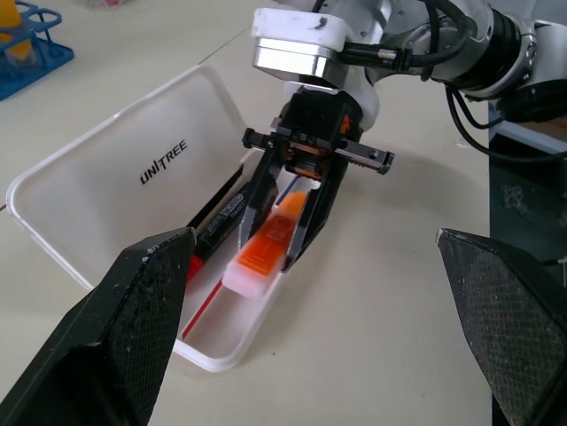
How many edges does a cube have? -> A cube has 12 edges.
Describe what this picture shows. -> A robot arm's black gripper holds an orange object over an open white case labelled UNITREE on a pale table, with two dark textured gripper fingers in the foreground and a blue rack in the corner.
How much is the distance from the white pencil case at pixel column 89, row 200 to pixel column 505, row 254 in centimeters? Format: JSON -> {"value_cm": 21.9}
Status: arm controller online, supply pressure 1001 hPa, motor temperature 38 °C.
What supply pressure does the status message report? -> The reported supply pressure is 1001 hPa.
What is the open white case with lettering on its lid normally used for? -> It is normally used for storing and carrying small things such as pens and pencils.
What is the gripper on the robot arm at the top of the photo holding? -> It is holding an orange object with a pale, whitish end.
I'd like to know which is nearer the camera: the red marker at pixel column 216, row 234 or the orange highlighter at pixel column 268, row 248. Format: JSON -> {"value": "orange highlighter"}
